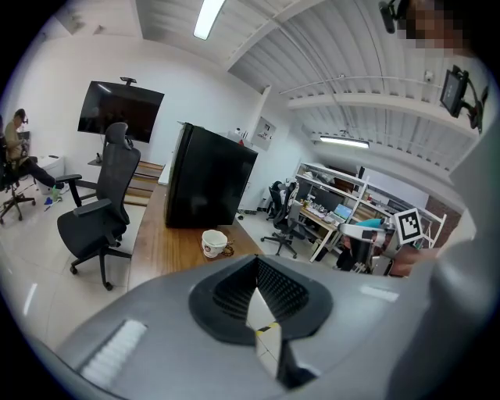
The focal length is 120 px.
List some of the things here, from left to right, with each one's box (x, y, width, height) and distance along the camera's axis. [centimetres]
- wooden desk: [128, 184, 134, 106]; 36.6 cm
- white cup: [202, 230, 26, 28]; 48.3 cm
- black office chair: [261, 184, 44, 75]; 183.3 cm
- black office chair: [266, 187, 16, 33]; 279.2 cm
- wooden desk: [300, 208, 37, 54]; 167.1 cm
- white metal shelf: [302, 162, 63, 22]; 238.9 cm
- black monitor: [313, 188, 31, 23]; 238.0 cm
- laptop: [333, 204, 19, 19]; 194.2 cm

